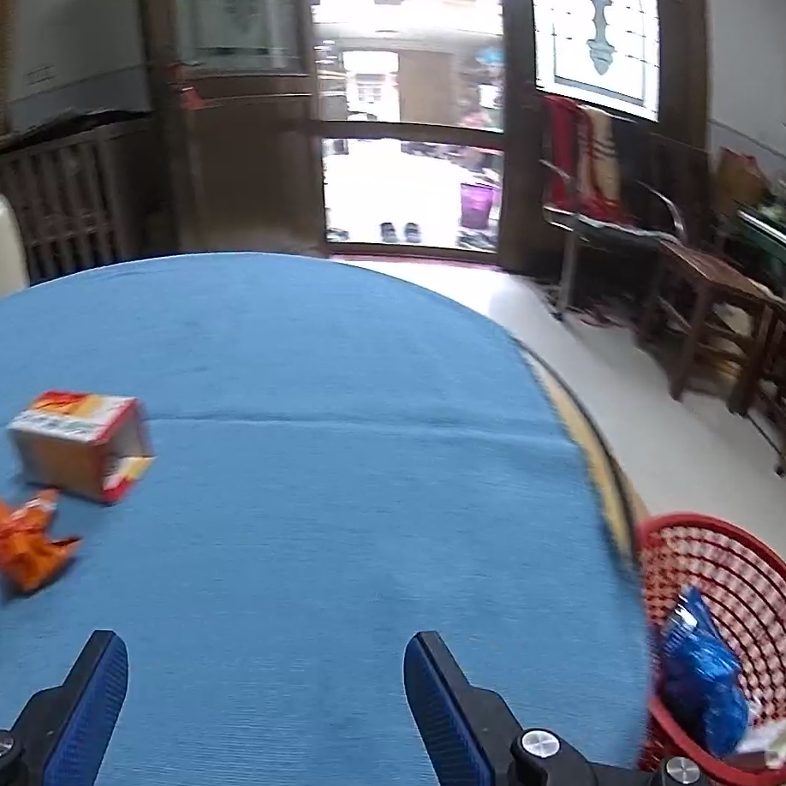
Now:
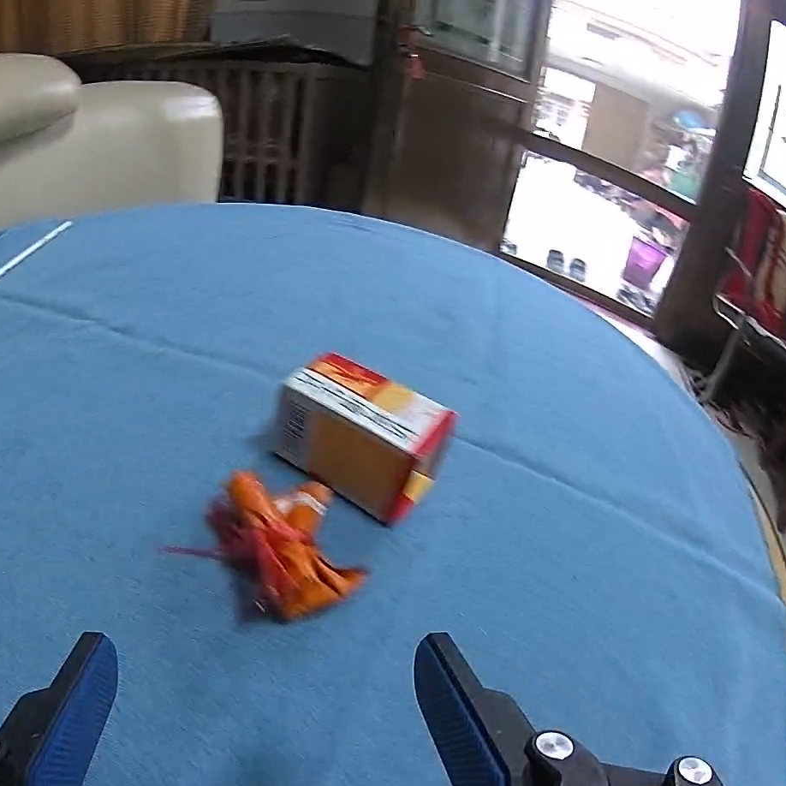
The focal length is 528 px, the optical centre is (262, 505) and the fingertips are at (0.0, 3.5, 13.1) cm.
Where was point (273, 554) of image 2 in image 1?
[1, 546]
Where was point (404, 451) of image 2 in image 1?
[88, 442]
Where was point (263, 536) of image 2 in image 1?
out of view
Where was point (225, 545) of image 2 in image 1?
out of view
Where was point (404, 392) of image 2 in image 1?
[98, 399]
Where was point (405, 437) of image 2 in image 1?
[91, 431]
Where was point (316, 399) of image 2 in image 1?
[28, 429]
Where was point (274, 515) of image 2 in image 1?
[7, 521]
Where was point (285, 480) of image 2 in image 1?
[30, 496]
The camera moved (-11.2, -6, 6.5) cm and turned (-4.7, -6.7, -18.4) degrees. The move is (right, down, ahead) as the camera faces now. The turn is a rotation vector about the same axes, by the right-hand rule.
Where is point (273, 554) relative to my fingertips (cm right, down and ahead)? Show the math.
In image 1: (1, 546)
Lens distortion: too large to triangulate
Depth ≈ 21.9 cm
Right of the camera = (x - centre x) · depth / focal length = (273 - 262) · 21.9 / 528 = 0.5 cm
Down from the camera = (y - centre y) · depth / focal length = (554 - 505) · 21.9 / 528 = 2.0 cm
From the fingertips = (right, down, depth) - fingertips = (0.5, 2.0, 21.9) - (0.0, 3.5, 13.1) = (0.5, -1.5, 8.8) cm
If I closed now, would that point be between the fingertips? no
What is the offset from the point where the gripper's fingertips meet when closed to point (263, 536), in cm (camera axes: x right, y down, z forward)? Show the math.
In image 1: out of view, so can't triangulate
Depth ≈ 22.4 cm
Right of the camera = (x - centre x) · depth / focal length = (263 - 262) · 22.4 / 528 = 0.0 cm
Down from the camera = (y - centre y) · depth / focal length = (536 - 505) · 22.4 / 528 = 1.3 cm
From the fingertips = (right, down, depth) - fingertips = (0.0, 1.3, 22.4) - (0.0, 3.5, 13.1) = (0.0, -2.2, 9.3) cm
If I closed now, would that point be between the fingertips? no
